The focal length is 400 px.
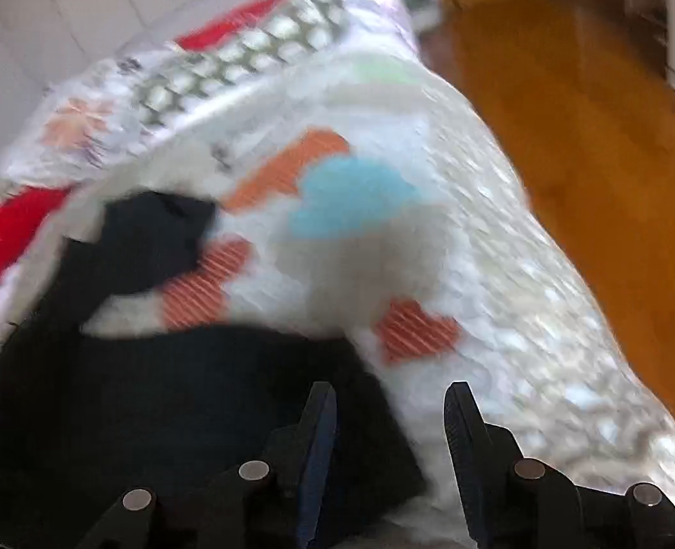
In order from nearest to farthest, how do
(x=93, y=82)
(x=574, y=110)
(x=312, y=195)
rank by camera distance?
(x=312, y=195)
(x=93, y=82)
(x=574, y=110)

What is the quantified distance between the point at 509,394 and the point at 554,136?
1.153 meters

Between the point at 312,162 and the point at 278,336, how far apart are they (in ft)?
0.507

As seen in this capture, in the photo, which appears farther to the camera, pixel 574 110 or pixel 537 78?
pixel 537 78

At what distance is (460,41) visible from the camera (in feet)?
5.789

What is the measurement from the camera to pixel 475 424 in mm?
87

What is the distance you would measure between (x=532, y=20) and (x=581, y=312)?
7.586ft

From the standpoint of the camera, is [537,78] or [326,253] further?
[537,78]

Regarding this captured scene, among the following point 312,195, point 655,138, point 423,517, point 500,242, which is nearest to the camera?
point 423,517

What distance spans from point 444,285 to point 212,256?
7.00 inches

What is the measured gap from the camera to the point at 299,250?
0.861ft

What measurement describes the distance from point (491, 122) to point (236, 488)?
1.364 metres

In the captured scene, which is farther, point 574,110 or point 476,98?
point 476,98

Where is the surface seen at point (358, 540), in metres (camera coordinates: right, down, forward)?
(0.006, 0.109, 0.137)

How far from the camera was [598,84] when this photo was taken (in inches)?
44.61

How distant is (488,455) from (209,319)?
0.714 ft

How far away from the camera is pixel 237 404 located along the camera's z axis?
0.203 meters

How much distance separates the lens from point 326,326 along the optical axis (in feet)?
0.716

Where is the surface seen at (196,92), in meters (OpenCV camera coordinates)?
(-0.255, -0.319, 0.618)

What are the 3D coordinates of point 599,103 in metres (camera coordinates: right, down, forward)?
(0.879, -0.610, 1.061)

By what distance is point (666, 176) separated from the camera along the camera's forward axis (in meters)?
0.776

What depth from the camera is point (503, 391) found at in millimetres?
169

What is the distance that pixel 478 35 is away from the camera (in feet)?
5.744
